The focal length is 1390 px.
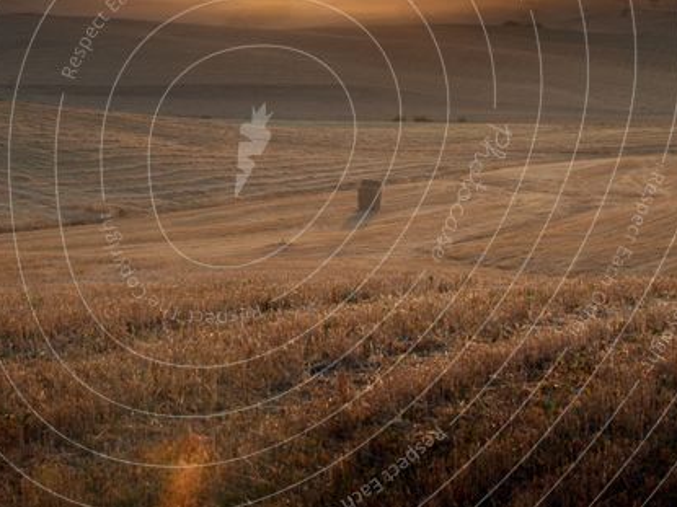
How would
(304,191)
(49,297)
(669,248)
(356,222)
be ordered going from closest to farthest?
(49,297) → (669,248) → (356,222) → (304,191)

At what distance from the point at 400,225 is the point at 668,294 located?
63.2 feet

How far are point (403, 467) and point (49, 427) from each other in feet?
9.41

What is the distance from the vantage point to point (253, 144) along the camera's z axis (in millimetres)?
60893

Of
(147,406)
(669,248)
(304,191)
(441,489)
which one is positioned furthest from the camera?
(304,191)

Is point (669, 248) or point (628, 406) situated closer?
point (628, 406)

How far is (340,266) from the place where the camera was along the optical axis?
89.1 feet

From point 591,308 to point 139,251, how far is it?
724 inches

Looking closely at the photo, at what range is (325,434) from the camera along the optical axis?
10.6m

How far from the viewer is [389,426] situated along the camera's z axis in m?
10.6

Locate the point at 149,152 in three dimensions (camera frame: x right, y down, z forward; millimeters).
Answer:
(-7000, -3738, 50923)

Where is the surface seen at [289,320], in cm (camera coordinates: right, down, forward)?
(-51, 70, 1452)

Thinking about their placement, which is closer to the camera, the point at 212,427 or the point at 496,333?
the point at 212,427

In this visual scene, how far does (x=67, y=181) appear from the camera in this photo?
49482 mm

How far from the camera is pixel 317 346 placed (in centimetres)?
1308

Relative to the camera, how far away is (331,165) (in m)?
53.7

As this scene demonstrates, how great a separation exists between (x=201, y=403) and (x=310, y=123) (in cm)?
6235

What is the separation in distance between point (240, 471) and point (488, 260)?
19.3m

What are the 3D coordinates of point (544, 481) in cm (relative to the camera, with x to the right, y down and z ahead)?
(140, 156, 969)

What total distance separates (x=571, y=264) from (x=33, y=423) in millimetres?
16054

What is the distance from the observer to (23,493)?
980 cm

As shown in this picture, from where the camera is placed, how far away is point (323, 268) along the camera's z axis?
85.7ft

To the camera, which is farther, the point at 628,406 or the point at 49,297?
the point at 49,297
